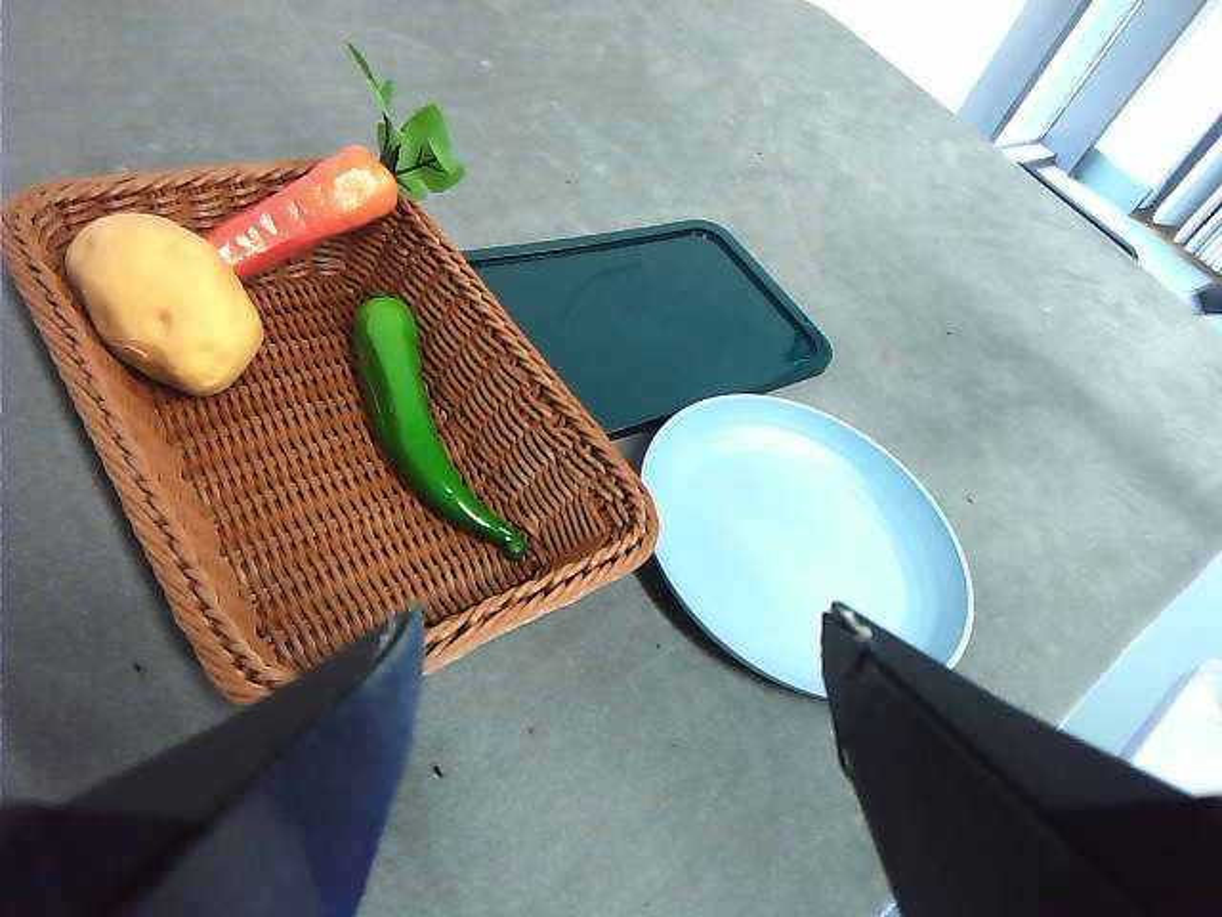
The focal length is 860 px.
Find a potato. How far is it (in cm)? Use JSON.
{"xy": [159, 302], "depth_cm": 36.9}
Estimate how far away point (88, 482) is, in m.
0.38
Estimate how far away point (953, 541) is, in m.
0.50
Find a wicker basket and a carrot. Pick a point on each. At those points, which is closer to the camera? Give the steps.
Wicker basket: at (151, 509), depth: about 31.2 cm
Carrot: at (302, 209), depth: about 43.4 cm
Comparison: 31.2 < 43.4
Answer: wicker basket
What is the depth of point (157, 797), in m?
0.08
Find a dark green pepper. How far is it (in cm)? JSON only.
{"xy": [415, 415], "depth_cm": 41.3}
